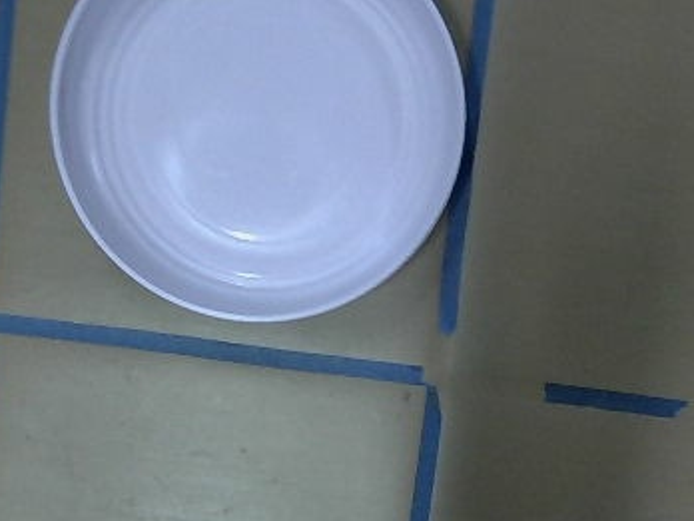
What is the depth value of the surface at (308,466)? That's 48.1 cm.
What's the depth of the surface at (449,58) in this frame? 45.0 cm from the camera.
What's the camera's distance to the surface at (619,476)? The depth is 46.7 cm.
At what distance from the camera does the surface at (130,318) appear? I'd say 48.8 cm.
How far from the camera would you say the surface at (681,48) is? Close to 46.0 cm.
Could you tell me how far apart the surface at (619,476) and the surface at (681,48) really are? I'd say 22.1 cm.
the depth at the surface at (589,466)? Its depth is about 46.8 cm.
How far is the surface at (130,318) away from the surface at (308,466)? Roughly 11.9 cm.
